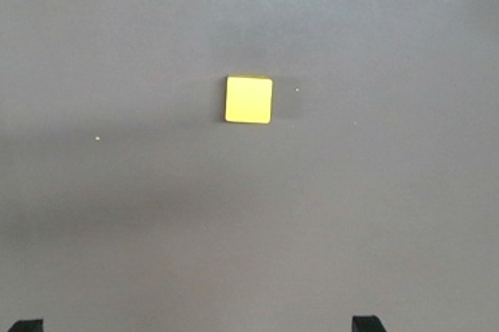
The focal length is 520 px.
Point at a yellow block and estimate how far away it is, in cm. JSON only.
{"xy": [249, 92], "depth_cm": 57.6}
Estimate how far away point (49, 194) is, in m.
0.648
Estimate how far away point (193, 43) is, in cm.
61.2
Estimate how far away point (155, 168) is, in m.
0.641
